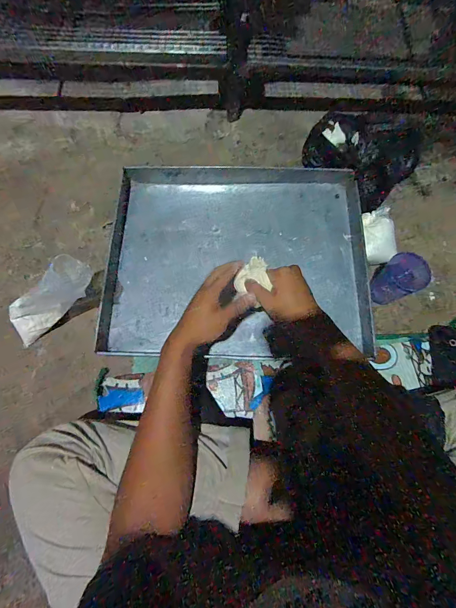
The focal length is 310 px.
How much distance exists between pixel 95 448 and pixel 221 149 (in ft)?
2.315

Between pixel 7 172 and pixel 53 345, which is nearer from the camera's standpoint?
pixel 53 345

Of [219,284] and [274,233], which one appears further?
[274,233]

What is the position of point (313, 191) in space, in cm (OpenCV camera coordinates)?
(19.5, -25.8, 71.2)

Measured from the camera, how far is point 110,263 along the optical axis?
25.47 inches

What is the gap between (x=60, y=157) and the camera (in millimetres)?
766

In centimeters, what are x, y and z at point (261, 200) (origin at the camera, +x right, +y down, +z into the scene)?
(7.8, -23.8, 71.8)

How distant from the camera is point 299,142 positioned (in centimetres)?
74.7

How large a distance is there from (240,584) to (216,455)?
0.146 m

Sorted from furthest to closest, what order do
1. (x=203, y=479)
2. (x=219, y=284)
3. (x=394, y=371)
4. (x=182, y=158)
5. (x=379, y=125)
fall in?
(x=182, y=158) → (x=379, y=125) → (x=394, y=371) → (x=219, y=284) → (x=203, y=479)

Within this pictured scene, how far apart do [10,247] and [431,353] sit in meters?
0.917

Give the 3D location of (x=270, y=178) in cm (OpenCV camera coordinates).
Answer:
(9.8, -29.1, 72.3)

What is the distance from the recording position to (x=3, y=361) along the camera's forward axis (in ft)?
2.068

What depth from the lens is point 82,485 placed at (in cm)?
39.6

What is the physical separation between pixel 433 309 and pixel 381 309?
0.347 ft

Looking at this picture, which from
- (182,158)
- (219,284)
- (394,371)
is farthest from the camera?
(182,158)

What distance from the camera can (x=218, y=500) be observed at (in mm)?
418

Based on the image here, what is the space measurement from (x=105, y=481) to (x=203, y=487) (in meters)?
0.130

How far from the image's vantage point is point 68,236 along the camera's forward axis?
2.334 ft

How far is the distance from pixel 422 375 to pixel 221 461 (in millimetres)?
425

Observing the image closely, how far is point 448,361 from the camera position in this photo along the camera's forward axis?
2.014 ft

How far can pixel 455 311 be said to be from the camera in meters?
0.652

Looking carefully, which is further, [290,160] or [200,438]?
[290,160]
